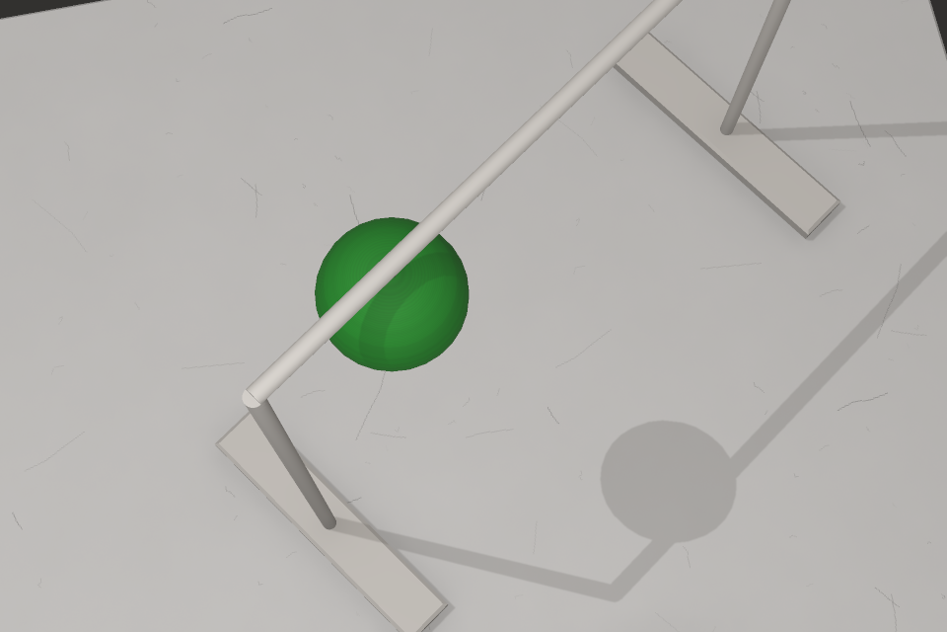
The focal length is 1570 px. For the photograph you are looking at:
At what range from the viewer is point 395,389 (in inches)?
36.31

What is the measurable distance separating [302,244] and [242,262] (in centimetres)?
3.8

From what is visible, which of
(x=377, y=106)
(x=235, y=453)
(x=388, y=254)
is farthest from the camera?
(x=377, y=106)

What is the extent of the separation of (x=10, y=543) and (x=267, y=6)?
363mm

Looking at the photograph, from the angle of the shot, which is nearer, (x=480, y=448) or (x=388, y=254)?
(x=388, y=254)

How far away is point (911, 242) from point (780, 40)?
15.1cm

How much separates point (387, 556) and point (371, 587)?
19 millimetres

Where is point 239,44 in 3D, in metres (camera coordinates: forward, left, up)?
(0.979, 0.147, 0.169)

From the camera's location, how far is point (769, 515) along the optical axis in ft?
2.967

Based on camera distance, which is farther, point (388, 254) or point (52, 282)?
point (52, 282)

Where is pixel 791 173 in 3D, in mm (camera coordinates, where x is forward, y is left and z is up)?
(947, -192, 86)

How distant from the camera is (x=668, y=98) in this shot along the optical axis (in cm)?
95.9

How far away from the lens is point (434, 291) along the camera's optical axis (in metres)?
0.595

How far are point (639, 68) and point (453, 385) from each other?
22.8cm

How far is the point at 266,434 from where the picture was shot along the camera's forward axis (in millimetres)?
616

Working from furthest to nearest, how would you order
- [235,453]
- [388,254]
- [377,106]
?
[377,106], [235,453], [388,254]

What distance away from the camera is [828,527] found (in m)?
0.903

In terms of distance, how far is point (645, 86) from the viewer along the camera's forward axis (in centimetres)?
96.2

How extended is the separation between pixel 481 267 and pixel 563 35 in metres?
0.161

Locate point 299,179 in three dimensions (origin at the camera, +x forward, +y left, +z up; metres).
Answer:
(0.956, 0.106, 0.083)

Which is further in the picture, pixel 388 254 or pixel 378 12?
pixel 378 12

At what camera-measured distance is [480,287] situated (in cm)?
93.9

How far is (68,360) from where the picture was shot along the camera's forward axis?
3.036ft
